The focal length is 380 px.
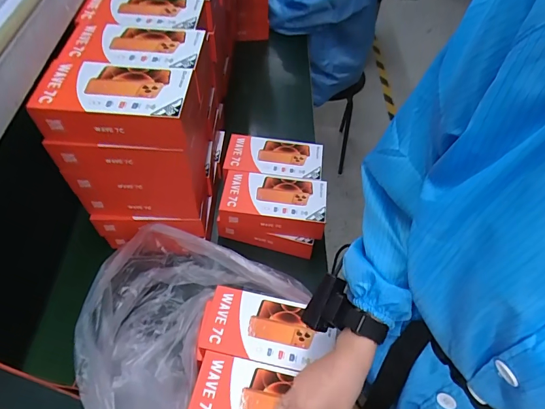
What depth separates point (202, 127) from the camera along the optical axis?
682mm

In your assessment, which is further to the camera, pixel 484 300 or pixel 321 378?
pixel 321 378

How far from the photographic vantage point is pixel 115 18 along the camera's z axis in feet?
1.922

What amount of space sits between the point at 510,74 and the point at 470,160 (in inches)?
2.61

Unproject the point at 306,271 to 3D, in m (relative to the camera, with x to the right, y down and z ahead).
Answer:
(0.064, 0.125, 0.707)

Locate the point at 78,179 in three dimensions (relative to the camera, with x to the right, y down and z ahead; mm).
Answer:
(-285, -36, 555)

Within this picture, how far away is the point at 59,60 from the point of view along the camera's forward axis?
1.648 feet

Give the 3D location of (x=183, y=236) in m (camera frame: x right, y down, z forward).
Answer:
(-0.149, 0.053, 0.636)

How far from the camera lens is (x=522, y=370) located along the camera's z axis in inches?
10.42

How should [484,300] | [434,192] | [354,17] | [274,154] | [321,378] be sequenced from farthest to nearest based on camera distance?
[354,17], [274,154], [321,378], [434,192], [484,300]

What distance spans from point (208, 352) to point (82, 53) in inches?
17.22

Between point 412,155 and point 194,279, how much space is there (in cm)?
43.7

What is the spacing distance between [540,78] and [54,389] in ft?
1.771

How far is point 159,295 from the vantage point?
0.663 metres

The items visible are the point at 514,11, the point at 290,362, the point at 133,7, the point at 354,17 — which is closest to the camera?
the point at 514,11

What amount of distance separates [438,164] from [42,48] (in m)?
0.500

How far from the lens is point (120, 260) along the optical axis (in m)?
0.551

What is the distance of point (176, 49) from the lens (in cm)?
53.5

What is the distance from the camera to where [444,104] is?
0.301 m

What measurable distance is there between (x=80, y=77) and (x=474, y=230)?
1.555ft

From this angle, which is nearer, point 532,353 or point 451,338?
point 532,353

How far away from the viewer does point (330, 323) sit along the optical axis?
1.478 ft
